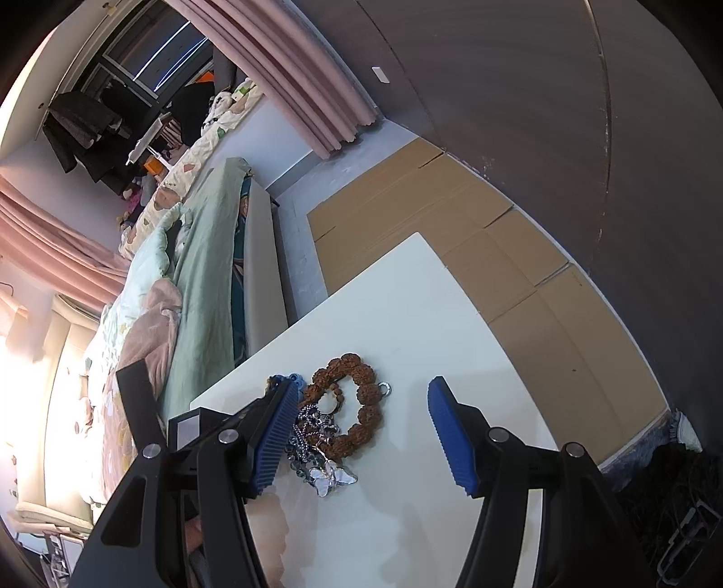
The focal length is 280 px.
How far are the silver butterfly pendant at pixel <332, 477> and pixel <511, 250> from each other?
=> approx. 71.9 centimetres
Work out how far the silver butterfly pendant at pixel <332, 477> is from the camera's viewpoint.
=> approx. 21.0 centimetres
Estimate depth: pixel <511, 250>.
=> approx. 68.3 centimetres
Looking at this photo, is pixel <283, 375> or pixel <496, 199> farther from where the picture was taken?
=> pixel <496, 199>
